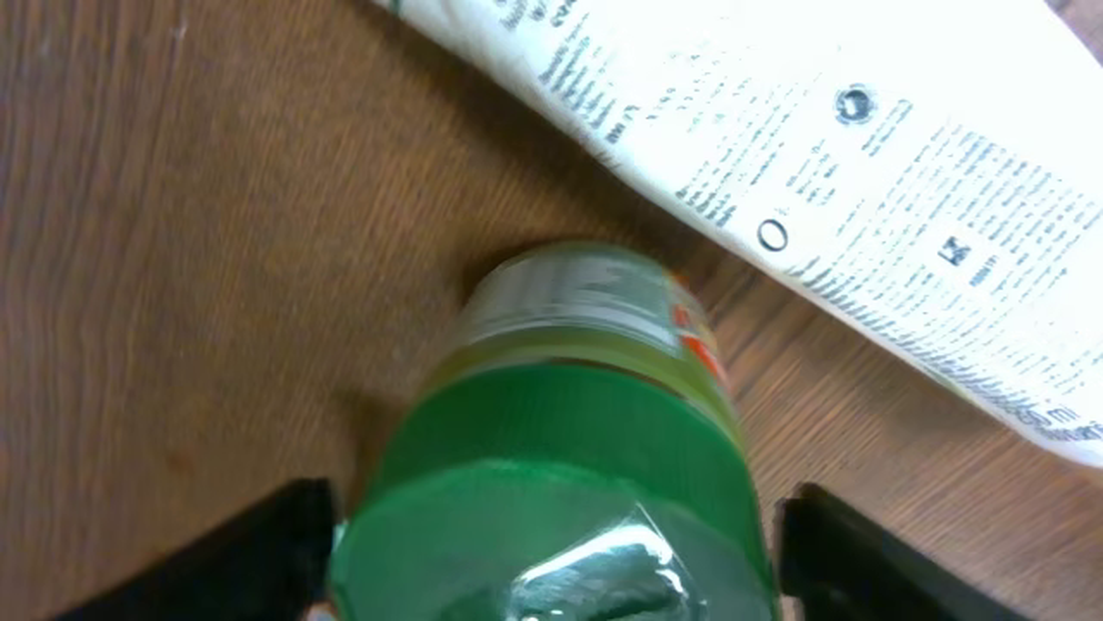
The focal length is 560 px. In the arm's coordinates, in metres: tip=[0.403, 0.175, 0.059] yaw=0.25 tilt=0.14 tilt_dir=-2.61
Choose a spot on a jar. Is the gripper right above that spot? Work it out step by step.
Jar: at (569, 466)
Where the gripper would land: (580, 329)
Offset right in the image ~ 0.005 m
Offset up in the image ~ 0.028 m (measured parallel to the ground, though from here the point appears below the landing spot)
Image right, in the arm's axes = (cos(yaw), sin(yaw)) = (cos(0.25), sin(0.25)) = (0.969, 0.247)
Image up, in the arm's axes = (-sin(yaw), cos(yaw)) = (-0.247, 0.969)
Move = offset right * image right + offset up * image up = 0.005 * (0.969, 0.247) + 0.028 * (-0.247, 0.969) = (-0.002, 0.028) m
Target = tip + move = (0.403, 0.175) + (-0.002, 0.028) = (0.401, 0.203) m
Length of the move = sqrt((-0.002)**2 + 0.028**2) = 0.028 m
Lined up (within 0.02 m)? 0.028 >= 0.02, so no
